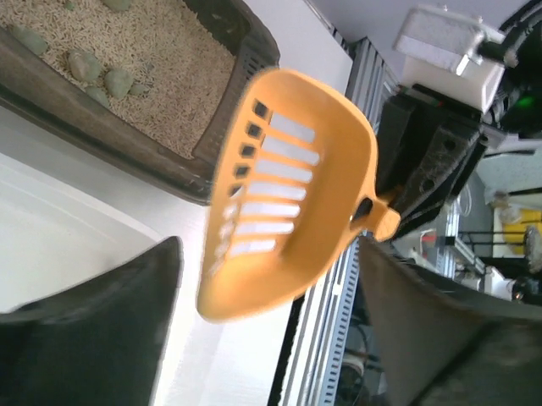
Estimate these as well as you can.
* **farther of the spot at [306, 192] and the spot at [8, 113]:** spot at [8, 113]
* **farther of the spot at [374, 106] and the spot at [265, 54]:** spot at [374, 106]
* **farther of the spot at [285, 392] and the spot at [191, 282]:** spot at [285, 392]
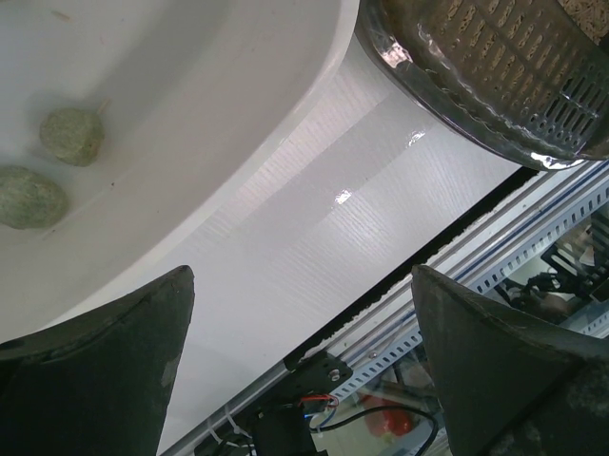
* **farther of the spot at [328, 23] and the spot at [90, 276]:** spot at [90, 276]
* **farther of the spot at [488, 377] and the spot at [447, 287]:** spot at [447, 287]
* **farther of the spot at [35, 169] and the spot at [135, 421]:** spot at [35, 169]
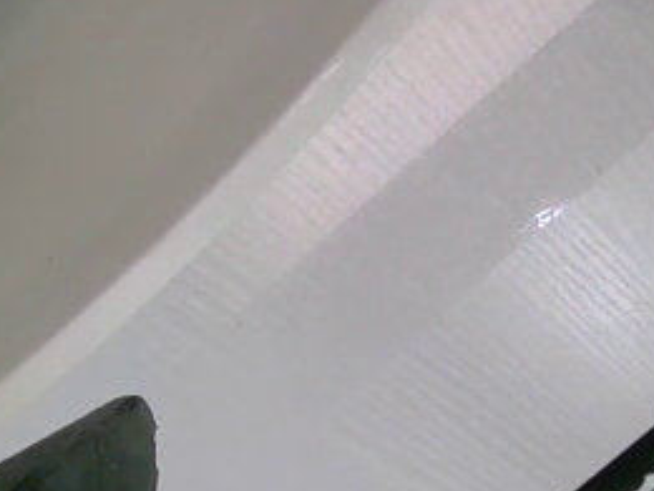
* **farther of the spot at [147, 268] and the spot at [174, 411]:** spot at [174, 411]
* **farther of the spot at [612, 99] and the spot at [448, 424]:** spot at [448, 424]
